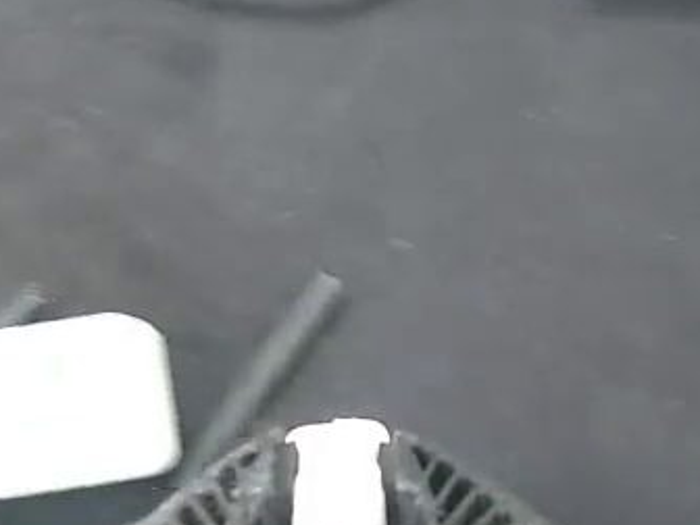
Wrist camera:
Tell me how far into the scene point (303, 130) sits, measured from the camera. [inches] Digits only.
8.9
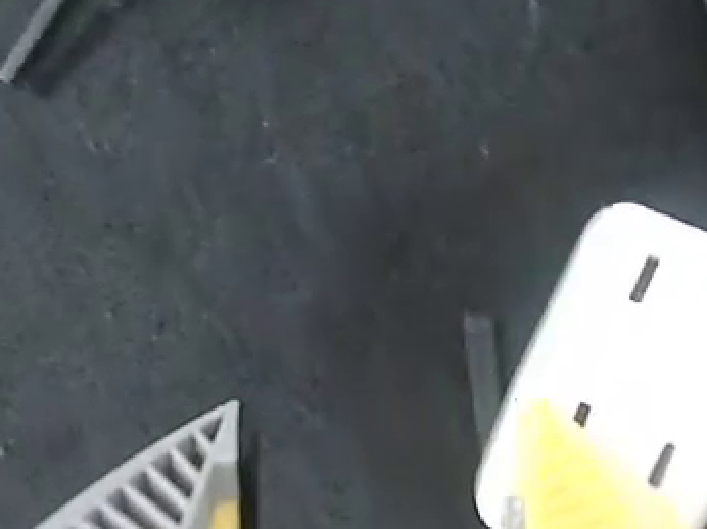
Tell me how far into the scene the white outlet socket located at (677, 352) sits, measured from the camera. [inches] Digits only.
5.1
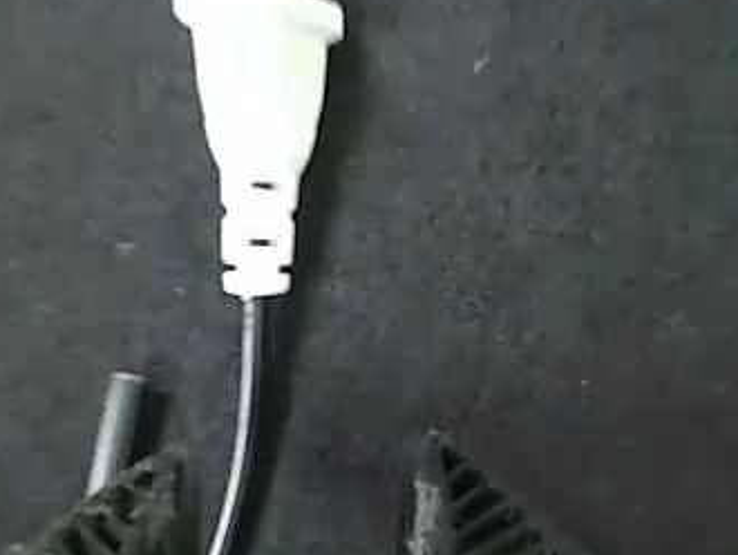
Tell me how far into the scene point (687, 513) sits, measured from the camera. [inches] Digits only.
5.2
